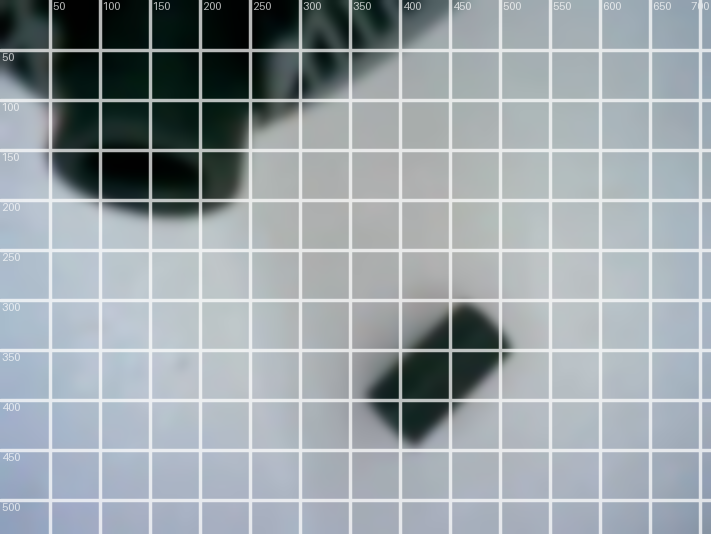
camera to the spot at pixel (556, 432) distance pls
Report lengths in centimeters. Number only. 23.4
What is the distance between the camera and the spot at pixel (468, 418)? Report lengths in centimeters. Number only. 24.4
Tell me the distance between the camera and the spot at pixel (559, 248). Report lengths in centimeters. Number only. 24.7
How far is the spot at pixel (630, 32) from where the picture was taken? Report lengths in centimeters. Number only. 25.8
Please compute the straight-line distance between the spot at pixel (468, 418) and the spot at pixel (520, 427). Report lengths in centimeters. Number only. 2.4
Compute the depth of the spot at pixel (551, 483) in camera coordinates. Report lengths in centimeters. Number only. 23.1
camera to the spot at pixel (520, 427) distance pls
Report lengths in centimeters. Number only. 23.8
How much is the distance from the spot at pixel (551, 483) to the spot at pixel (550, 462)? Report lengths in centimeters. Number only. 0.9
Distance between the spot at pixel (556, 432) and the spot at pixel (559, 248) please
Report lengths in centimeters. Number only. 8.7
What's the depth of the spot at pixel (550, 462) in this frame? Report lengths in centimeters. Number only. 23.2
